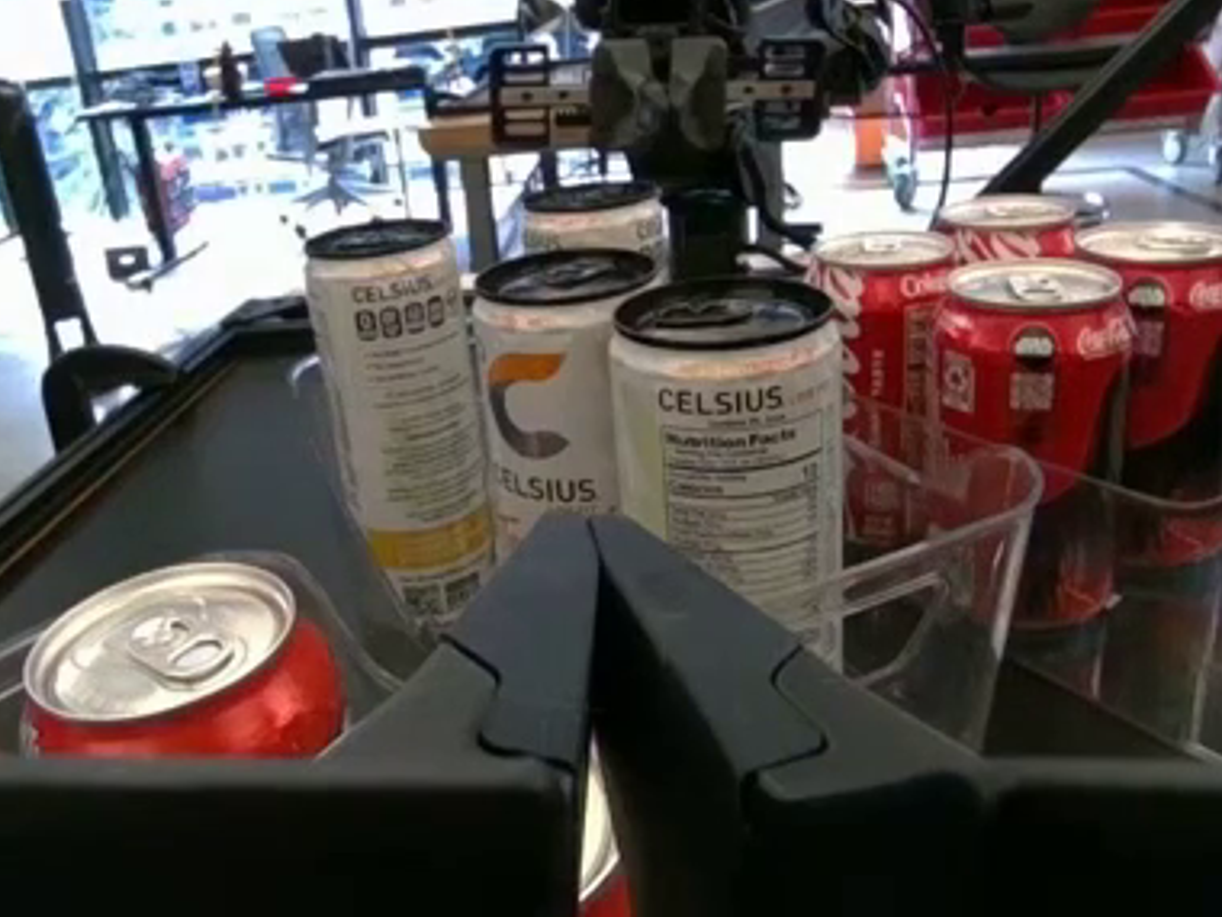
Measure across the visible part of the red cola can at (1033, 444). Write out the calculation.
Actual size ≈ 13.3 cm
Opposite edges: (1033, 262), (1033, 629)
Apparent size = 629 − 262 = 367 px
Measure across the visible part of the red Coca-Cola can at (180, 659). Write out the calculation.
Actual size ≈ 6.8 cm
Opposite edges: (30, 659), (332, 659)
Apparent size = 332 − 30 = 302 px
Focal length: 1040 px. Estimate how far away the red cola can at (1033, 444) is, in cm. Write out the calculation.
Distance = focal length × actual size ÷ apparent size = 1040 × 13.3 ÷ 367 = 37.7 cm
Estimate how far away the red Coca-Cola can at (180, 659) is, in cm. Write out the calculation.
Distance = focal length × actual size ÷ apparent size = 1040 × 6.8 ÷ 302 = 23.4 cm
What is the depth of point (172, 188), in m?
4.043
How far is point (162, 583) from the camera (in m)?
0.261
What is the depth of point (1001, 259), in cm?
41.8
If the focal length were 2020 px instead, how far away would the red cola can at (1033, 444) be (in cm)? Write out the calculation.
Distance = focal length × actual size ÷ apparent size = 2020 × 13.3 ÷ 367 = 73.2 cm
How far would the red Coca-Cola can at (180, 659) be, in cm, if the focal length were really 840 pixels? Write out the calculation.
Distance = focal length × actual size ÷ apparent size = 840 × 6.8 ÷ 302 = 18.9 cm
